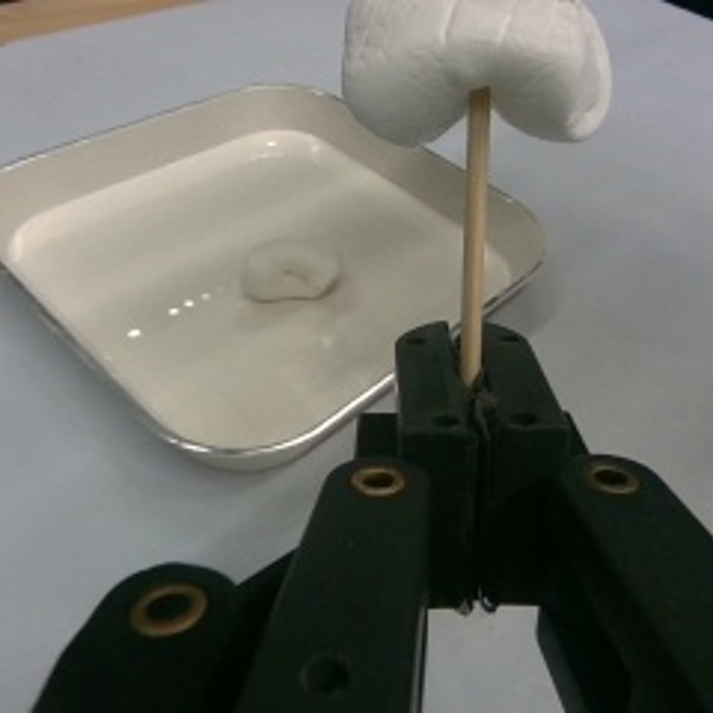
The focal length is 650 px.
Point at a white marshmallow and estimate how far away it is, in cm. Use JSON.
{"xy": [292, 268], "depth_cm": 21.8}
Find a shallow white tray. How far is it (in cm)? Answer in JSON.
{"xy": [120, 221], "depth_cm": 23.0}
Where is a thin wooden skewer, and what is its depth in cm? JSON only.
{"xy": [479, 96], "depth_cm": 9.8}
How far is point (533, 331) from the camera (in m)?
0.218
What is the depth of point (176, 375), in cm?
18.7
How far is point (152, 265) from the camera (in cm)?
21.7
